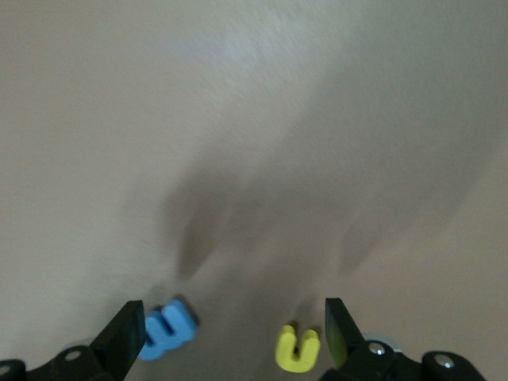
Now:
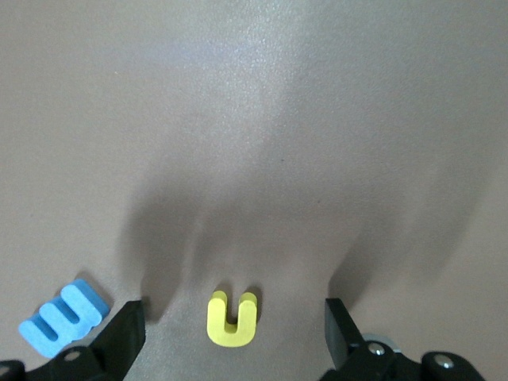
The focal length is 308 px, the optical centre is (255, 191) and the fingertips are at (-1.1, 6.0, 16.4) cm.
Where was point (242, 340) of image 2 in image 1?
[304, 367]
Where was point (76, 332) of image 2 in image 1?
[170, 343]
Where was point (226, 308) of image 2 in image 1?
[295, 342]
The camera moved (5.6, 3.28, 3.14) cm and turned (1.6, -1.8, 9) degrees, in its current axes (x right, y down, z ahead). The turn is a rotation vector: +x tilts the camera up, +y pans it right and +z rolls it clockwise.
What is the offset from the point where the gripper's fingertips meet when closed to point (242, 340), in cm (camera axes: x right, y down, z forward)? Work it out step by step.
Same point in image 1: (304, 367)
Lens distortion: small
Without the rotation = (304, 367) rotated by (-1.6, 1.8, -9) degrees = (343, 369)
Shift in x = 343 - 242 = 101 px
Pixels from centre = 343 - 255 = 88 px
Depth = (focal length * move right - pixels from centre * move ahead) / shift = (308 * 5.6 - 88 * 3.14) / 101 = (1724.8 - 276.32) / 101 = 1448.48 / 101 = 14.3 cm
Right of the camera = (x - centre x) * depth / focal length = (242 - 255) * 14.3 / 308 = -0.6 cm
Down from the camera = (y - centre y) * depth / focal length = (340 - 191) * 14.3 / 308 = 6.9 cm
From the fingertips = (right, down, depth) - fingertips = (-0.6, 6.9, 14.3) - (-1.1, 6.0, 16.4) = (0.5, 0.9, -2.1) cm
Would the fingertips close on that exact spot? yes
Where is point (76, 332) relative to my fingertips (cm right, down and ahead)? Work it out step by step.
Same point in image 1: (170, 343)
Lens distortion: small
Without the rotation = (170, 343) rotated by (-1.6, 1.8, -9) degrees = (205, 364)
Shift in x = 205 - 76 = 129 px
Pixels from centre = 205 - 255 = -50 px
Depth = (focal length * move right - pixels from centre * move ahead) / shift = (308 * 5.6 - (-50) * 3.14) / 129 = (1724.8 - (-157)) / 129 = 1881.8 / 129 = 14.6 cm
Right of the camera = (x - centre x) * depth / focal length = (76 - 255) * 14.6 / 308 = -8.5 cm
Down from the camera = (y - centre y) * depth / focal length = (332 - 191) * 14.6 / 308 = 6.7 cm
From the fingertips = (right, down, depth) - fingertips = (-8.5, 6.7, 14.6) - (-1.1, 6.0, 16.4) = (-7.4, 0.7, -1.8) cm
Would the fingertips close on that exact spot? no
